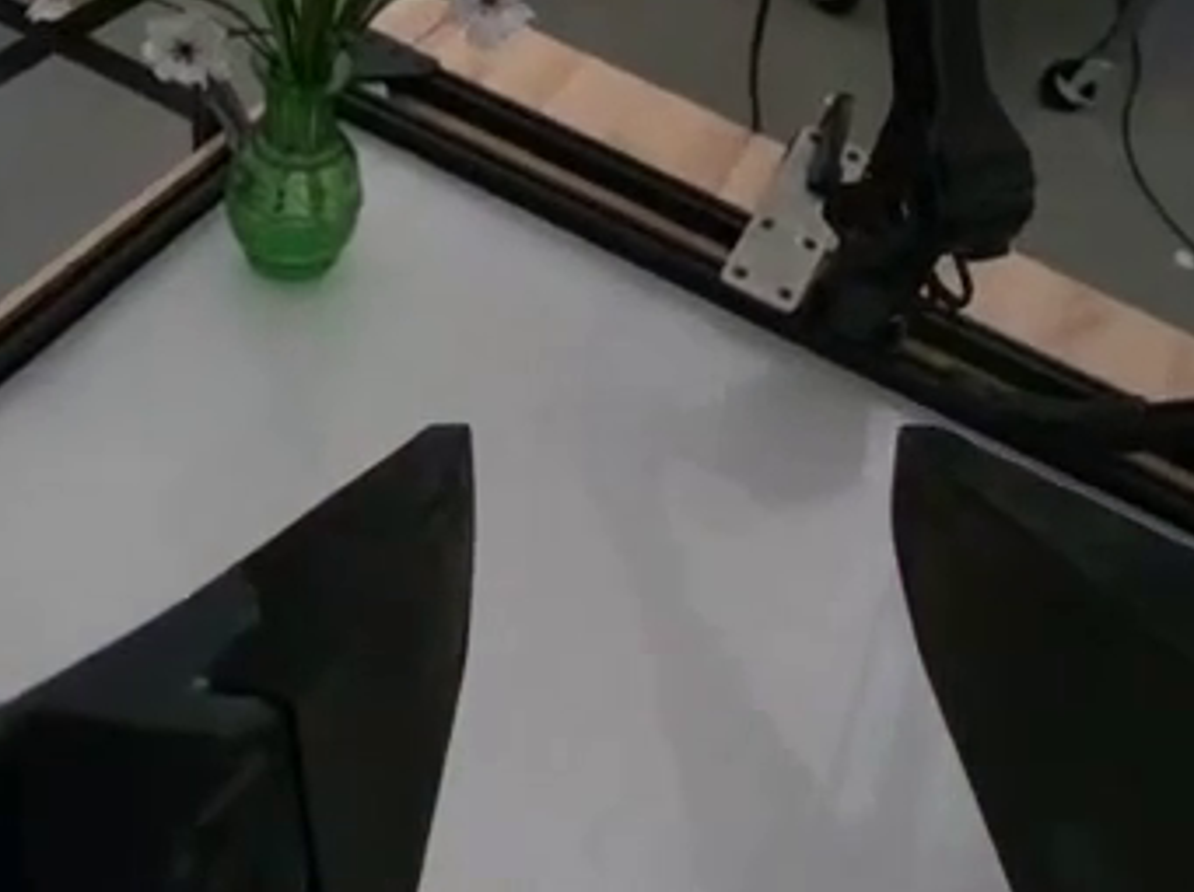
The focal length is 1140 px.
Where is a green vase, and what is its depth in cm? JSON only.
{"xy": [295, 176], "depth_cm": 59.7}
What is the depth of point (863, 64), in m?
2.600
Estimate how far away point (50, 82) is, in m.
1.967
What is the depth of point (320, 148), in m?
0.594
